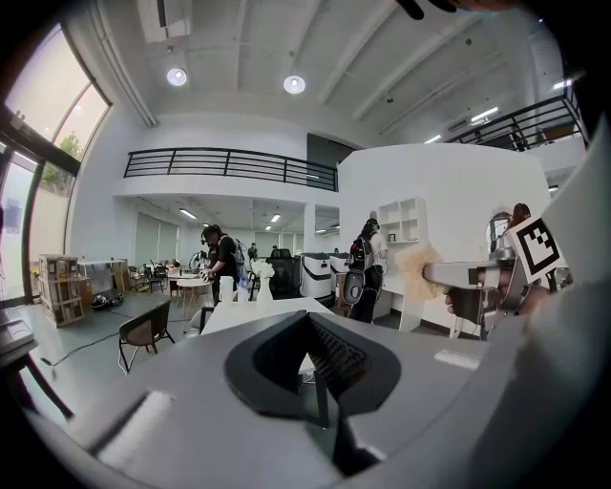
1. Which is farther from the spot the photo was taken from, pixel (332, 253) or the sponge at (418, 271)? Tell me briefly.
Probably pixel (332, 253).
2. Which is farther from the spot the photo was taken from, pixel (182, 226) or pixel (408, 240)? Tell me briefly.
Probably pixel (182, 226).
3. Which is farther from the spot the photo was taken from, pixel (220, 262) or pixel (368, 114)? Tell me briefly.
Probably pixel (368, 114).
